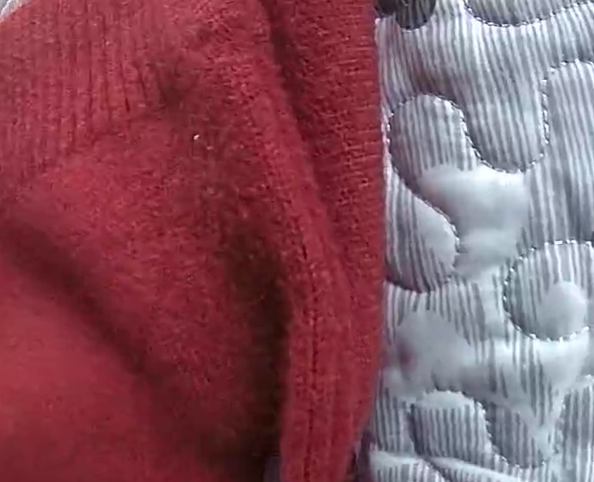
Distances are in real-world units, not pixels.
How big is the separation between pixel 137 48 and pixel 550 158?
0.103 meters

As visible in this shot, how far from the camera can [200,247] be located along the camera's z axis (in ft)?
0.397

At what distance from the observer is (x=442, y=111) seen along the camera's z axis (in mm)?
105

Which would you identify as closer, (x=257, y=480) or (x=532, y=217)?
(x=532, y=217)

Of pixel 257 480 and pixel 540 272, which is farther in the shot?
pixel 257 480

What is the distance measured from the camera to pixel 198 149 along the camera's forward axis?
0.391ft

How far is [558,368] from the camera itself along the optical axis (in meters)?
0.094

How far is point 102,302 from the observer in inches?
5.30

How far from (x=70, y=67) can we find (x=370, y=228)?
0.340 ft

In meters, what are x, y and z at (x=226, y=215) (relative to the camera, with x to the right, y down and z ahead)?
(-0.015, -0.006, 0.116)

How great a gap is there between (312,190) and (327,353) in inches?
1.33

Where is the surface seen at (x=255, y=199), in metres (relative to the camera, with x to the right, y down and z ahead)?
(-0.009, -0.009, 0.110)

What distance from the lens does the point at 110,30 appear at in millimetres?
136

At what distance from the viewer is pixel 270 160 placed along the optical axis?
0.354 feet

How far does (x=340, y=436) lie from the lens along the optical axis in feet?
0.335

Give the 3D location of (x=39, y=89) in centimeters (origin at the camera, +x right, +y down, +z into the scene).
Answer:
(-8.1, -5.1, 15.0)

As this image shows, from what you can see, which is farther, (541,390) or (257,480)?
(257,480)

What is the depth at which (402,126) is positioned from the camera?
0.110m

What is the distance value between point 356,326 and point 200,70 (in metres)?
0.067

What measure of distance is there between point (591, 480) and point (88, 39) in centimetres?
17.2

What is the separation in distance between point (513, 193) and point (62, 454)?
0.140 meters
